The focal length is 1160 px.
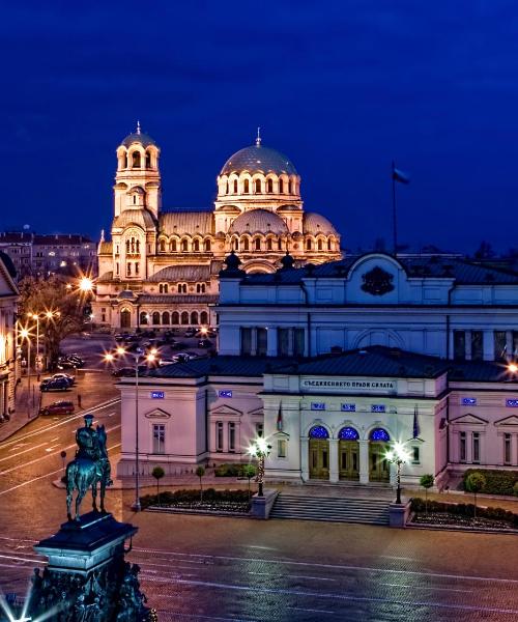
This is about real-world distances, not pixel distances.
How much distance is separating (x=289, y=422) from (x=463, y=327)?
38.5 feet

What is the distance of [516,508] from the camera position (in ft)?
161

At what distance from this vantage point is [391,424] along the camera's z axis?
2112 inches

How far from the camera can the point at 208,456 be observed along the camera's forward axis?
196 ft

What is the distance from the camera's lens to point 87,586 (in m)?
26.2

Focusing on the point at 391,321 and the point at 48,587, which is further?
the point at 391,321

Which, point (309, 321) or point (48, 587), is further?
point (309, 321)

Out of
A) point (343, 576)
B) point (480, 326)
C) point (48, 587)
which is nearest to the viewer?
point (48, 587)

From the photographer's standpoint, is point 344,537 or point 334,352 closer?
point 344,537

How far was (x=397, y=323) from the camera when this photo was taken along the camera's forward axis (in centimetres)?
6159

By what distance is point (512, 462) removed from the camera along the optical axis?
5562 cm

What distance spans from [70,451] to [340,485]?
17.1m

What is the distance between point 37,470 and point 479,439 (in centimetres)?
2193

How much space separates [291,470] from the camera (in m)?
54.8

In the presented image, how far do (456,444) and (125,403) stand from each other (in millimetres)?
16827

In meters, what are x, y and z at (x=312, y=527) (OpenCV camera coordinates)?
(2.15, 8.69, 46.56)

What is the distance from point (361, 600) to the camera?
35.5 metres

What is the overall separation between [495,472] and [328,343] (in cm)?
1268

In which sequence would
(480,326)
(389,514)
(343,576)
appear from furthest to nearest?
(480,326) > (389,514) > (343,576)

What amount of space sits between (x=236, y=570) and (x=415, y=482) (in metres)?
16.4

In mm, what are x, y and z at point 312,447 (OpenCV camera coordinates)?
(2531, 6462, 54875)

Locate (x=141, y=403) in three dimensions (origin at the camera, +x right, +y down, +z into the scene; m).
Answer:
(-6.02, 4.75, 59.28)

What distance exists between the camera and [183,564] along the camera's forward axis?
39.7 m
